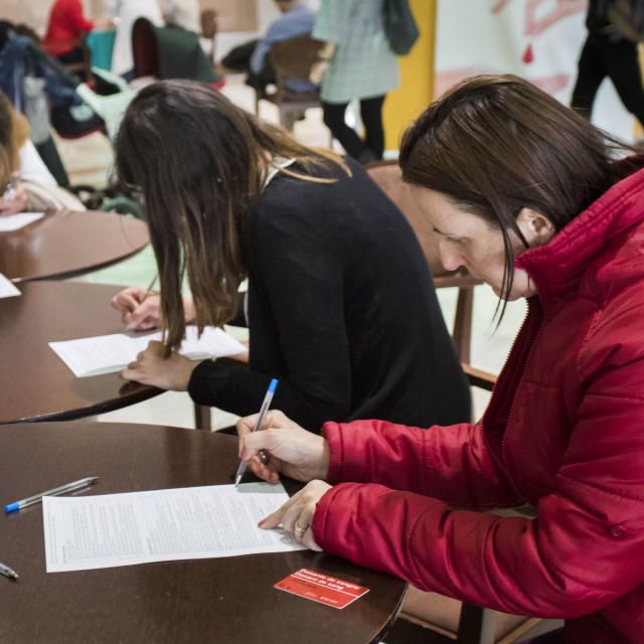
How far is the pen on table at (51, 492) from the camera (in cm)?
140.6
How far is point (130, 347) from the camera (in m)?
2.094
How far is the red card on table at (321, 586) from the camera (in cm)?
116.3
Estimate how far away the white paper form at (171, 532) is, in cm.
131.2
